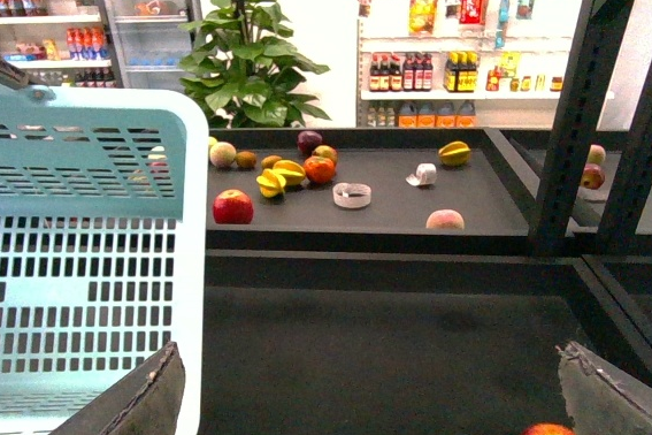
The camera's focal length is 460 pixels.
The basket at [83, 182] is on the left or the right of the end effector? left
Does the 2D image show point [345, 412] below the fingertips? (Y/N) Y
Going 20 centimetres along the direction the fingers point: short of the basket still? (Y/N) Y
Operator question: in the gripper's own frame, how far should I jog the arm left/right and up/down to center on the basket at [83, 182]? 24.0 centimetres left, 9.2 centimetres down
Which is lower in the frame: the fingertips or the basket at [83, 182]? the fingertips
